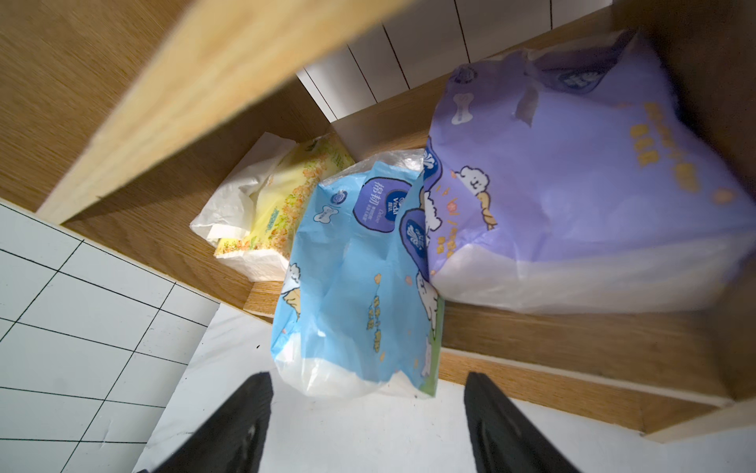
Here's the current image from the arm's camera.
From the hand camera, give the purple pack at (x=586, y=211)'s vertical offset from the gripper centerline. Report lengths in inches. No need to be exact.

up: 2 in

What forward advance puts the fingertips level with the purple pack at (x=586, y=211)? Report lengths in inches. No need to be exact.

roughly 1 in

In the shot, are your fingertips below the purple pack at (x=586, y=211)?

yes

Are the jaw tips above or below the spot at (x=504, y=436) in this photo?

above

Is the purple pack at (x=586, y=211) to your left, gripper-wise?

no

